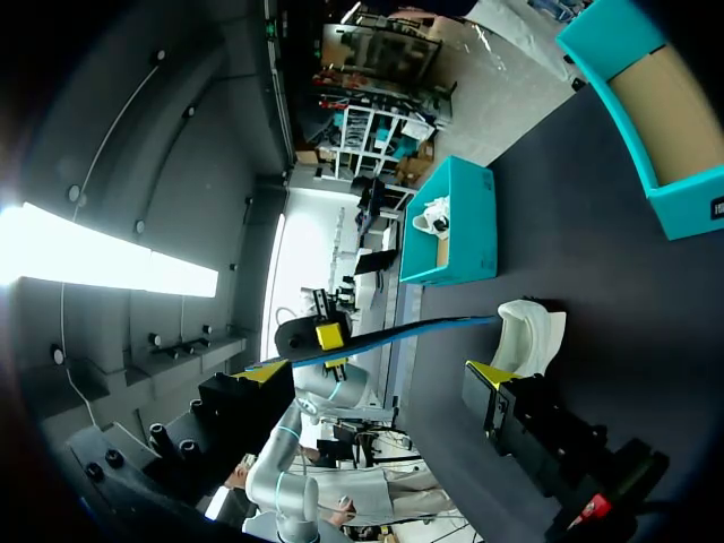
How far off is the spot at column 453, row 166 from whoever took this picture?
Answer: around 524 mm
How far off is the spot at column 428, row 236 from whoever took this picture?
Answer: around 879 mm
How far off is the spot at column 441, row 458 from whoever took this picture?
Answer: around 576 mm
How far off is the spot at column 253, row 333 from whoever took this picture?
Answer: around 4358 mm
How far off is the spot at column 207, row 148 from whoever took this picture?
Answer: around 2401 mm
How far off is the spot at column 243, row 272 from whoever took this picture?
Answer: around 4400 mm
